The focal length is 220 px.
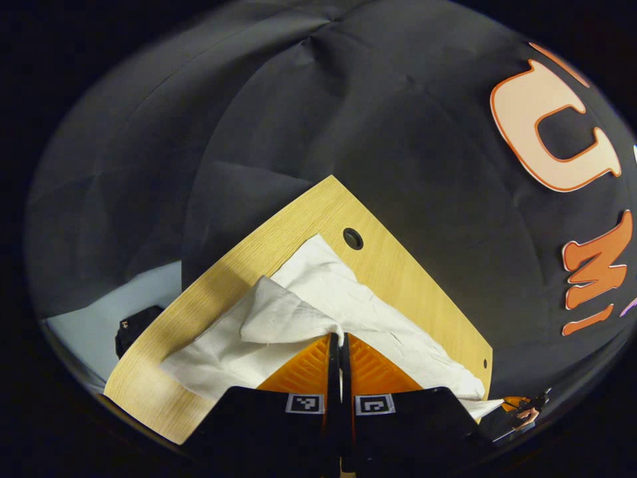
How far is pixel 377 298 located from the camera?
365mm

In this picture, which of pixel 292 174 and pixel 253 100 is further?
pixel 292 174

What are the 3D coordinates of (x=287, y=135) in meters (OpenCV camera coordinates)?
(-0.071, -0.251, 0.405)

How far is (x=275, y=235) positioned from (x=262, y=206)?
22.4 cm

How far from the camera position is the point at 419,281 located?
548 mm

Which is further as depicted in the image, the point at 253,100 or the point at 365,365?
the point at 253,100

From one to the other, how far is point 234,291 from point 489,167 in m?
0.532

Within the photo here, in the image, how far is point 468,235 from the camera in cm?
44.7

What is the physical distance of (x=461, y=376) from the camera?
0.391 metres

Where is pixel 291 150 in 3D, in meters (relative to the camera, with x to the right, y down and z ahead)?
(-0.065, -0.228, 0.444)

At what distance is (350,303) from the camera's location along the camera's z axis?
13.22 inches

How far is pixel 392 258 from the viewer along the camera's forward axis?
526mm

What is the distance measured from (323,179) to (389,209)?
0.202 meters

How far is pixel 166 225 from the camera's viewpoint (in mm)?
500

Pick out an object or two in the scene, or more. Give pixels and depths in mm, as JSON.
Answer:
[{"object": "wooden table", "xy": [214, 299], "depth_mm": 232}, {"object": "pale trousers", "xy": [340, 301], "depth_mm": 328}, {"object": "black cloth wall", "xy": [380, 119], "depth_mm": 361}]

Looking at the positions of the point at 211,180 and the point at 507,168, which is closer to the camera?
the point at 507,168

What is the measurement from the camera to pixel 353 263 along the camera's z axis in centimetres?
42.2

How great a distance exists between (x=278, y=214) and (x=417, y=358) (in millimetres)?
439
